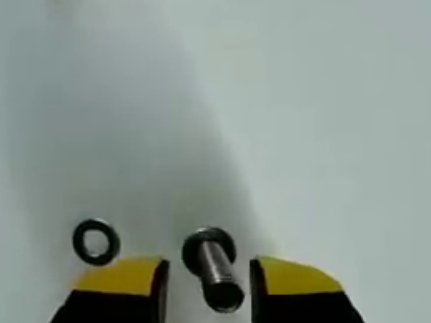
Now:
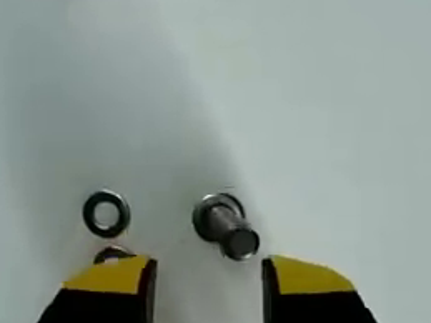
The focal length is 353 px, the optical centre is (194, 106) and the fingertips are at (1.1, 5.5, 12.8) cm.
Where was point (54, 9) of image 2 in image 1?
[50, 23]
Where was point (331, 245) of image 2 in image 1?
[327, 248]
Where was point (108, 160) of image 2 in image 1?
[104, 174]
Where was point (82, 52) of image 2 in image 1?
[78, 71]
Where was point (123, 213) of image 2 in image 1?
[113, 242]
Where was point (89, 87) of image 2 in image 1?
[84, 106]
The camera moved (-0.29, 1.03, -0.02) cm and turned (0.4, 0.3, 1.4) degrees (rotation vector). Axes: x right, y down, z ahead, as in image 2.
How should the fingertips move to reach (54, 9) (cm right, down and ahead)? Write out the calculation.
Match in image 1: (50, 23)
Lens distortion: too large to triangulate
Depth by eye ≈ 15.5 cm
Right of the camera ≈ -6.7 cm
Down from the camera ≈ -4.7 cm
Offset = (right, down, depth) − fingertips = (-6.7, -4.7, 15.5) − (1.1, 5.5, 12.8) = (-7.8, -10.2, 2.7) cm
Is that point where the fingertips would close? no
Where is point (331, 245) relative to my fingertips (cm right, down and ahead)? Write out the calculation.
Match in image 1: (327, 248)
Lens distortion: too large to triangulate
Depth by eye ≈ 13.6 cm
Right of the camera ≈ 5.9 cm
Down from the camera ≈ 6.0 cm
Offset = (right, down, depth) − fingertips = (5.9, 6.0, 13.6) − (1.1, 5.5, 12.8) = (4.8, 0.5, 0.8) cm
Is that point where the fingertips would close? maybe
